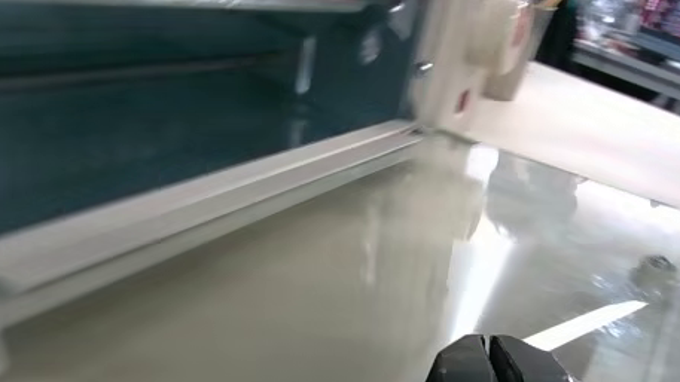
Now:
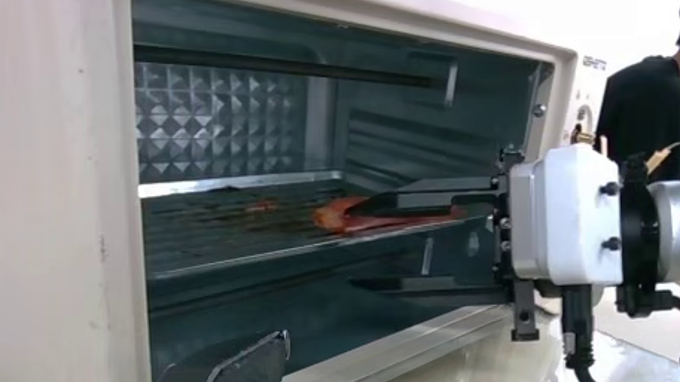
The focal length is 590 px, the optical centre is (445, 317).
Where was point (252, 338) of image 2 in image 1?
on the gripper
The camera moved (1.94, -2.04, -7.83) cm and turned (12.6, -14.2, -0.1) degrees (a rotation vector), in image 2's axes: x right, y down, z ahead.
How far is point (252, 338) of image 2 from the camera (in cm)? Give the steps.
In image 1: it moves with the camera, so can't triangulate
Depth ≈ 9.2 cm
